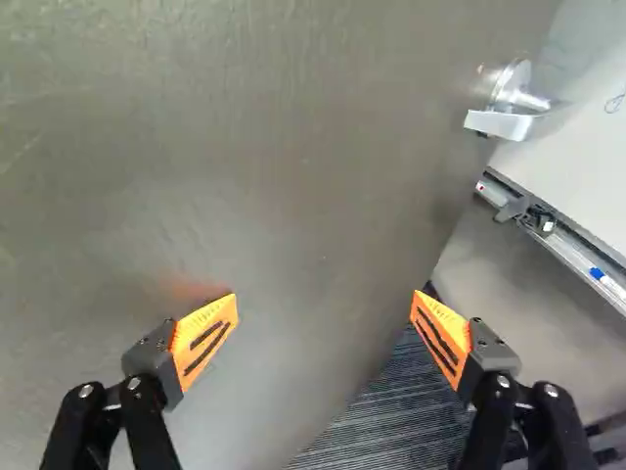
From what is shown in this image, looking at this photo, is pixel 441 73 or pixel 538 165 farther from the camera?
pixel 538 165

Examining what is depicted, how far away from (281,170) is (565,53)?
35.32 inches

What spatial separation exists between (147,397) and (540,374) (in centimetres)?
116.6

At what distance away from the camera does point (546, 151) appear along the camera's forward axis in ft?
2.15

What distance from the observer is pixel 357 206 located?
0.735ft

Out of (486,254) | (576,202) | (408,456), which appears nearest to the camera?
(576,202)

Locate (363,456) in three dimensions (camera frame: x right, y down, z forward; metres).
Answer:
(0.144, 0.729, 0.792)

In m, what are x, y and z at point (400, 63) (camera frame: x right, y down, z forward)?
(0.056, -0.128, 0.163)

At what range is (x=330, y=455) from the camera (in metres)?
0.79

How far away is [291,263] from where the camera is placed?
0.21m

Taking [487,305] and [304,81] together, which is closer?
[304,81]

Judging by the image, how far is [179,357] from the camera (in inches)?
4.63

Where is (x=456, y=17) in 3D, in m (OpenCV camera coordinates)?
(0.101, -0.171, 0.170)

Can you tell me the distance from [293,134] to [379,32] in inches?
3.17

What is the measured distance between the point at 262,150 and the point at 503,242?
1092mm

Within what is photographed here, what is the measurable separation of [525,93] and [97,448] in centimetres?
45.3

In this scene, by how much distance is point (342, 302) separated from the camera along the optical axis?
1.069 feet

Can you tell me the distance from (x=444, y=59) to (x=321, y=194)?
150mm

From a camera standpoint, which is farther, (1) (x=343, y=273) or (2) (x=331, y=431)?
(2) (x=331, y=431)

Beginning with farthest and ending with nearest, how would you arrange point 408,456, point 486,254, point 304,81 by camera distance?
point 486,254 > point 408,456 > point 304,81

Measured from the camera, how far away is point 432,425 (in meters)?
0.87

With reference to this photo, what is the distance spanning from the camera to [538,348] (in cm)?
80.5

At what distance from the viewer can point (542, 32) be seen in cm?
26.3
